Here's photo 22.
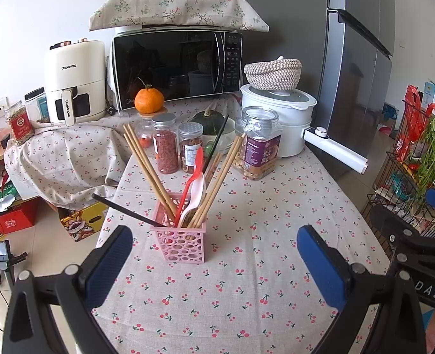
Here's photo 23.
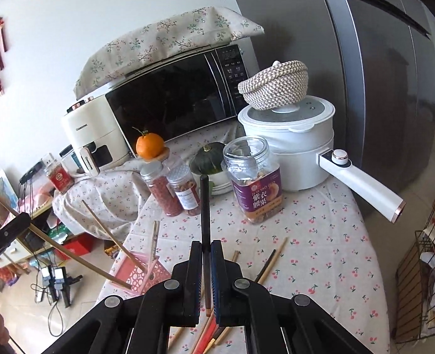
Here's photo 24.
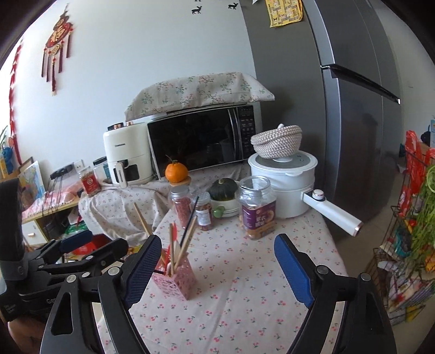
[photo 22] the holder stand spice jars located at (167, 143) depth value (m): 0.445
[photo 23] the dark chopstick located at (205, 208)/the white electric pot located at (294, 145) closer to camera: dark chopstick
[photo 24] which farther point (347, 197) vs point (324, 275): point (347, 197)
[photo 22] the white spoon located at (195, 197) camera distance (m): 0.274
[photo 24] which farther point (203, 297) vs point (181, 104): point (181, 104)
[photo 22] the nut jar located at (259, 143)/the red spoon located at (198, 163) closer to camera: red spoon
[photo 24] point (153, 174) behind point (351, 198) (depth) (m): 0.205
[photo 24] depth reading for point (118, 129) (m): 0.608
